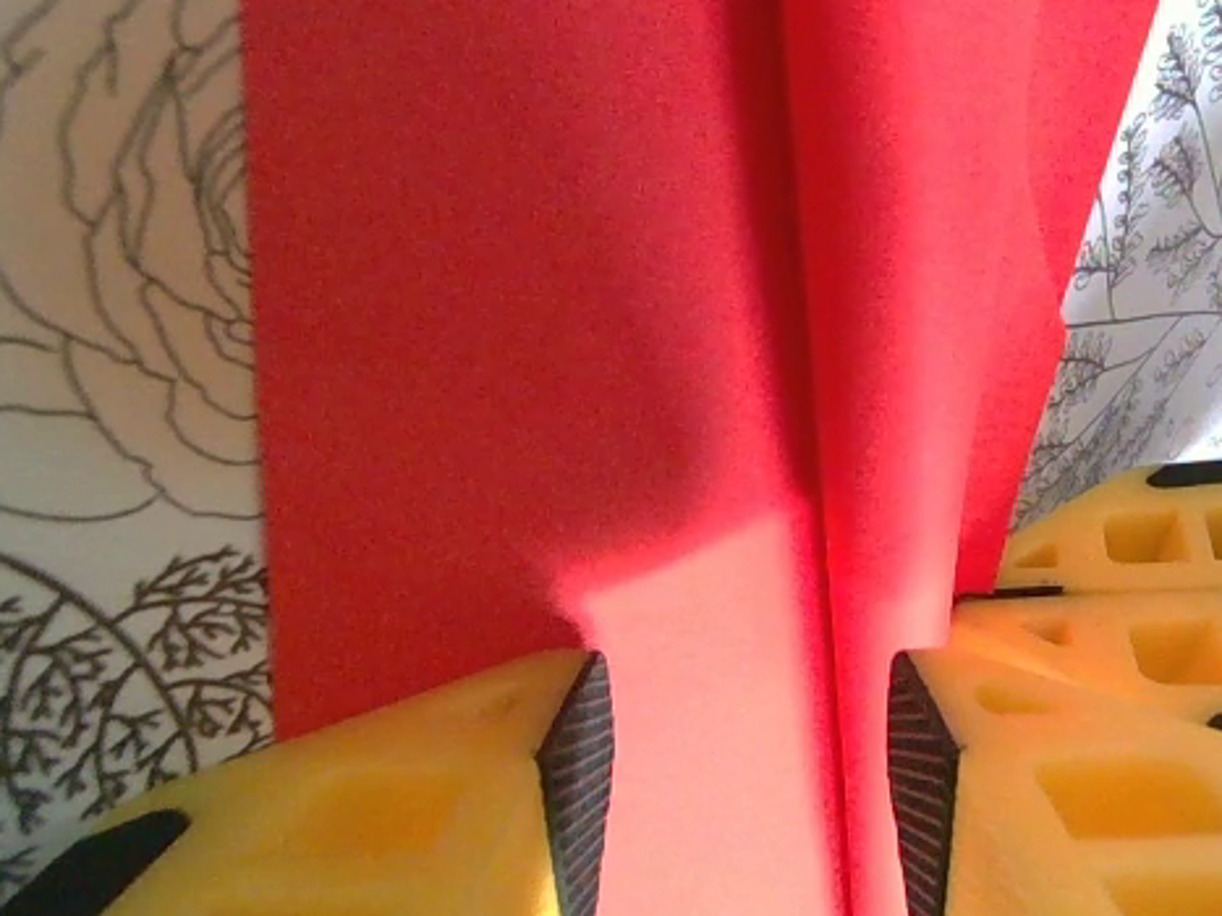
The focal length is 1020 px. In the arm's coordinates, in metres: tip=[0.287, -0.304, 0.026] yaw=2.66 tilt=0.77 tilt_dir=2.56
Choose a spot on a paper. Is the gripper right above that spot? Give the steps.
Paper: at (537, 189)
Where the gripper would land: (678, 636)
Gap right in the image ≈ -0.009 m
Gap up in the image ≈ 0.049 m
Image right, in the arm's axes = (cos(yaw), sin(yaw)) = (cos(2.66), sin(2.66)) = (-0.886, 0.463)
Image up, in the arm's axes = (-sin(yaw), cos(yaw)) = (-0.463, -0.886)
Move = gap right × image right + gap up × image up = -0.009 × (-0.886, 0.463) + 0.049 × (-0.463, -0.886) = (-0.015, -0.048) m
Goal = tip + move = (0.287, -0.304) + (-0.015, -0.048) = (0.272, -0.352) m
Distance to move = √((-0.015)² + (-0.048)²) = 0.050 m
Lined up (within 0.02 m)? 0.050 ≥ 0.02, so no
